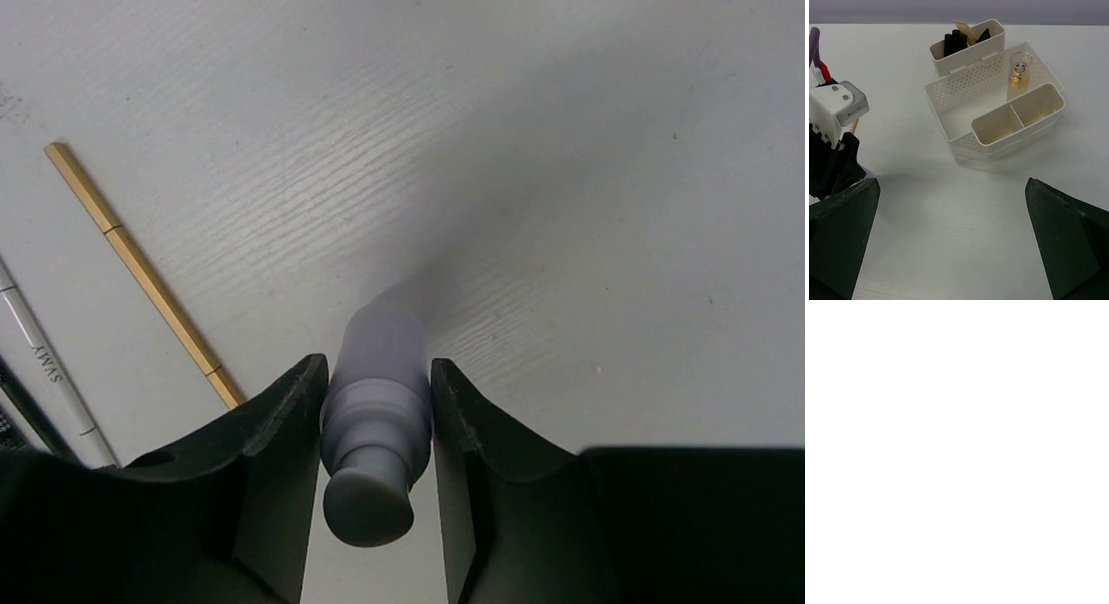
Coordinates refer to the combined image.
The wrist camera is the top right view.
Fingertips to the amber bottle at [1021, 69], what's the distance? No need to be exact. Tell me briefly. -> The distance from the fingertips to the amber bottle at [1021, 69] is 314 mm.
